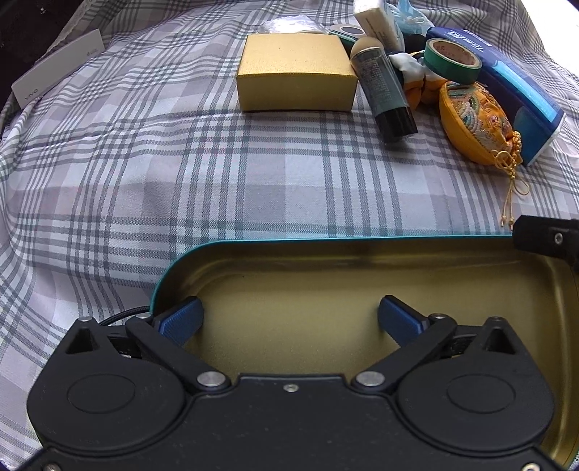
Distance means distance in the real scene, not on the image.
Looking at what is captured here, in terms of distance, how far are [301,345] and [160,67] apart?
305 millimetres

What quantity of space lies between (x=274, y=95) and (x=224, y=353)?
17.3 cm

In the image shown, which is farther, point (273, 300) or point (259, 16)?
point (259, 16)

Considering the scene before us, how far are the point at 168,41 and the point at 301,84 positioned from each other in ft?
0.825

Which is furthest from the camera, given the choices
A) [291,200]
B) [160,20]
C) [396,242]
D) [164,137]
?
[160,20]

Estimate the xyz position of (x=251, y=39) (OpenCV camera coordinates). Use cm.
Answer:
(-3.5, -17.2, 18.9)

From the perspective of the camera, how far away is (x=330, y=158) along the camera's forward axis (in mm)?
174

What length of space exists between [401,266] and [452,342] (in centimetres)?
7.3

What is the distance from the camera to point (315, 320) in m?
0.140

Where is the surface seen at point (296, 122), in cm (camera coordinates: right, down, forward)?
(0.3, -8.3, 18.6)

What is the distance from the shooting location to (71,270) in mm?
153

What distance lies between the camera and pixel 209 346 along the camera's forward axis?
0.441ft

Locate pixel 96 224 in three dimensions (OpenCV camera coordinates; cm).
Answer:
(-14.2, -0.8, 15.9)

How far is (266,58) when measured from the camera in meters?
0.171

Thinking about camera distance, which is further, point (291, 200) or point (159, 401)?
point (291, 200)

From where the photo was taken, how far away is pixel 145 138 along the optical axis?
0.598 feet

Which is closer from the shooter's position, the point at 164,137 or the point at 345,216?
the point at 345,216

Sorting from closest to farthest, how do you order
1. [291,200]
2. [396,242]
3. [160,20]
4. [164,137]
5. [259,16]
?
[396,242] < [291,200] < [164,137] < [259,16] < [160,20]

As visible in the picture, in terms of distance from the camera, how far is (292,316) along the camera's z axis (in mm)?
141

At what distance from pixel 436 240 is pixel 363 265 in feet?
0.151

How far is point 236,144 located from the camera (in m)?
0.178

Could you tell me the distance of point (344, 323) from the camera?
140 mm

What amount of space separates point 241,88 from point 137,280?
0.150 m
